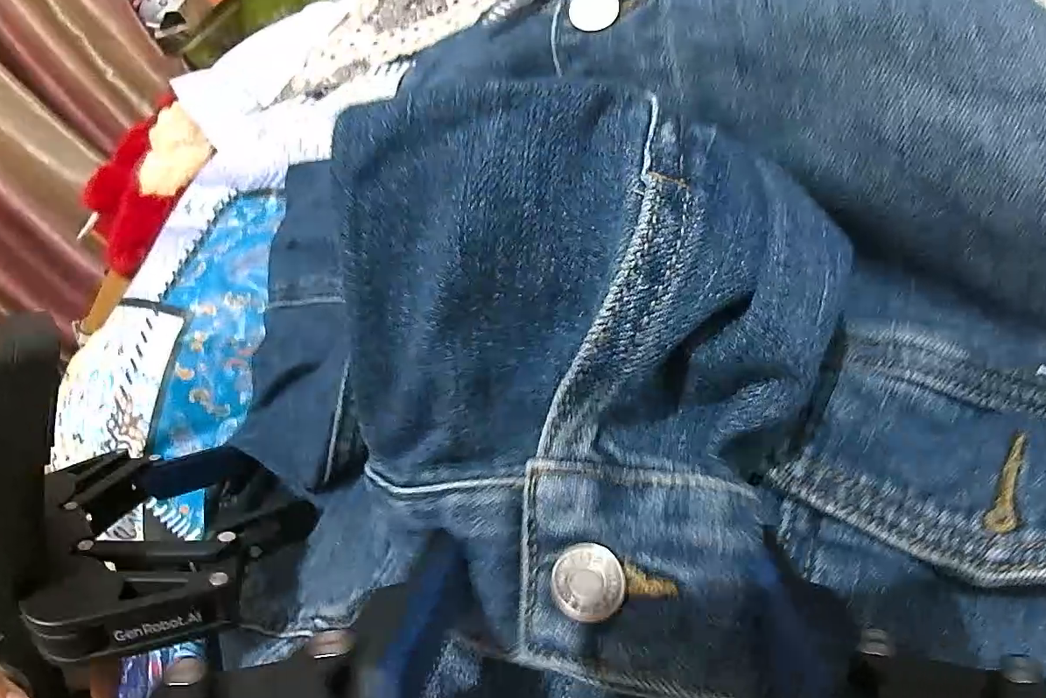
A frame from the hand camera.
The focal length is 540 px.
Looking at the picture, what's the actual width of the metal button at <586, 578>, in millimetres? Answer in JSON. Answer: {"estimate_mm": 16}
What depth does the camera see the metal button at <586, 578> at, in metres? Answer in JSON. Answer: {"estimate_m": 0.108}
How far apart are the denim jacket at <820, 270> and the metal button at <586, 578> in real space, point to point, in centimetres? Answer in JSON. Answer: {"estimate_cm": 8.3}
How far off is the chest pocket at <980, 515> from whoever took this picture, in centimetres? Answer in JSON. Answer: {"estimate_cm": 10.0}
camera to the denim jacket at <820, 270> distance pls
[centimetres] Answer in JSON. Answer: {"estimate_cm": 10.9}
